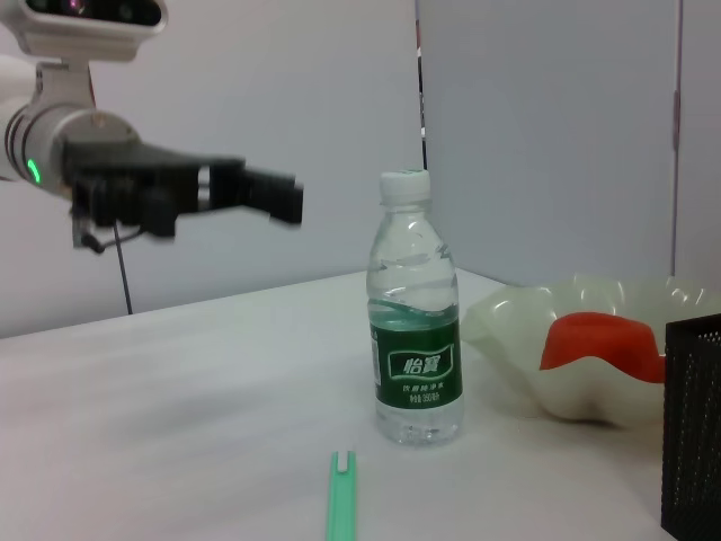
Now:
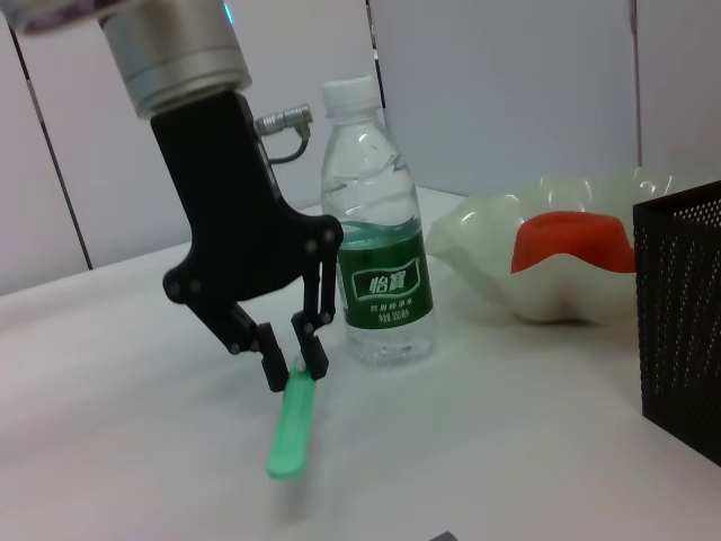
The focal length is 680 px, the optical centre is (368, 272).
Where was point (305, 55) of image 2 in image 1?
[358, 133]
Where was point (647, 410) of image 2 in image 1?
[666, 522]
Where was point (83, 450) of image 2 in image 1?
[115, 495]
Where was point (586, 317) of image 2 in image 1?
[611, 419]
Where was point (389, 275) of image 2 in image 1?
[424, 358]
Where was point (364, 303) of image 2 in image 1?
[397, 382]
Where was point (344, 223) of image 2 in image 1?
[383, 303]
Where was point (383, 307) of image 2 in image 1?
[415, 388]
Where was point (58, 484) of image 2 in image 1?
[89, 526]
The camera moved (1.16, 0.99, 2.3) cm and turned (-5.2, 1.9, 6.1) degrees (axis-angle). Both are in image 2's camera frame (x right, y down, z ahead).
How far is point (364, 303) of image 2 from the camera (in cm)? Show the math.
In image 1: (397, 382)
Lens distortion: small
Without the rotation = (397, 382) rotated by (5.2, -1.9, -6.1) degrees = (382, 317)
Shift in x = 382 - 364 = 18 px
Pixels from centre = 382 - 368 = 14 px
Depth = (focal length * move right - pixels from centre * move ahead) / shift = (680 * 1.16 - 14 * 2.3) / 18 = (788.8 - 32.2) / 18 = 756.6 / 18 = 42.0 cm
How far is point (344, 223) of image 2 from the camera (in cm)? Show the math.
In image 1: (383, 303)
Lens distortion: small
Without the rotation = (383, 303) rotated by (5.2, -1.9, -6.1) degrees = (360, 241)
Shift in y = 241 - 223 = 18 px
Pixels from centre = 241 - 272 = -31 px
Depth = (focal length * move down - pixels from centre * move ahead) / shift = (680 * 0.99 - (-31) * 2.3) / 18 = (673.2 - (-71.3)) / 18 = 744.5 / 18 = 41.4 cm
